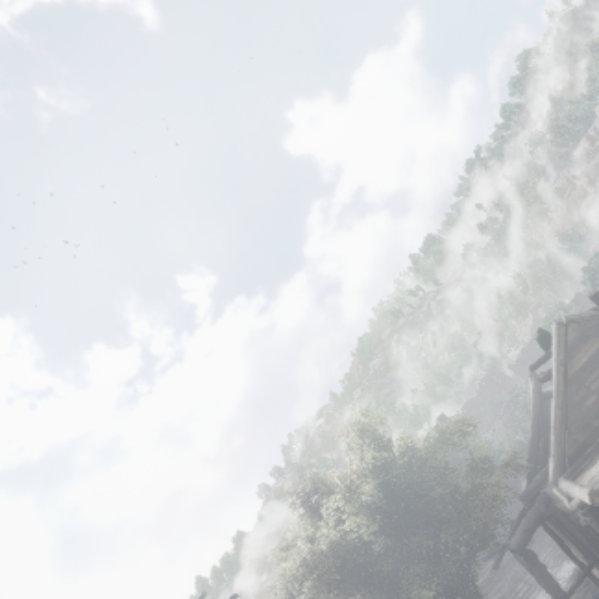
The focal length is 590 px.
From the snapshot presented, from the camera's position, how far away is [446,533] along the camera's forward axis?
30.5 meters

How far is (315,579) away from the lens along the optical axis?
31.4m

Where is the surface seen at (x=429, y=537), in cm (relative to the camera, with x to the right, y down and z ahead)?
(560, 1026, 3022)

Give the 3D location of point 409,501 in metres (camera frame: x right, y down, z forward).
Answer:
(4.64, 8.60, 29.49)

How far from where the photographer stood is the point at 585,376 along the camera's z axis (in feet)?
70.7

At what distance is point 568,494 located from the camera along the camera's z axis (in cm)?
1990

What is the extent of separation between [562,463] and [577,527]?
4.58 m

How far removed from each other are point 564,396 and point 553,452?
1.81m

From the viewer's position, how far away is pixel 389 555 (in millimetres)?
29024

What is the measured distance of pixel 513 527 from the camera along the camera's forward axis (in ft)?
86.7

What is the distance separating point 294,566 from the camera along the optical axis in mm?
30187

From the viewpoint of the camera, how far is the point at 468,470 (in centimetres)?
2955

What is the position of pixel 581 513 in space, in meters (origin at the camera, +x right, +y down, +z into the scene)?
(8.15, 5.95, 20.15)

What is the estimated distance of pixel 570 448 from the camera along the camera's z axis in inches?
832
